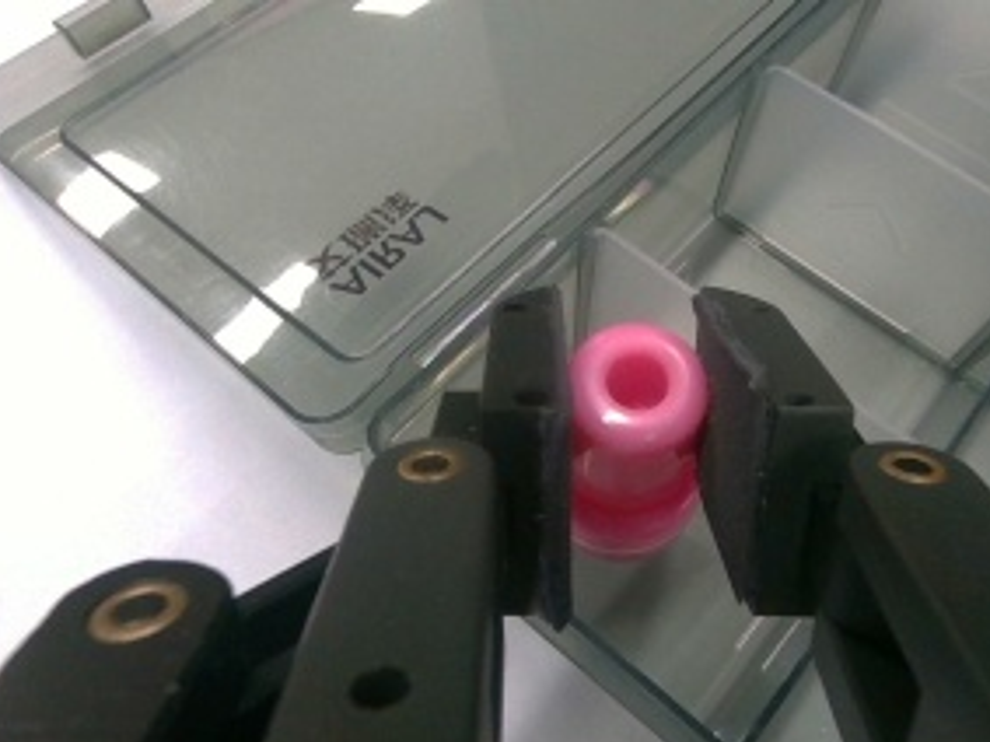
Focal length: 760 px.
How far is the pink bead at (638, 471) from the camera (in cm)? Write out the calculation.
Real size ≈ 3.5 cm
Edge pixels: (638, 323), (638, 554)
Size in the image = 554 − 323 = 231 px
Depth = focal length × real size / size in the image = 760 × 3.5 / 231 = 11.5 cm
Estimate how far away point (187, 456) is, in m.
0.147
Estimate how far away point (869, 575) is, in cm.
7.2
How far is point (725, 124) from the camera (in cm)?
14.3
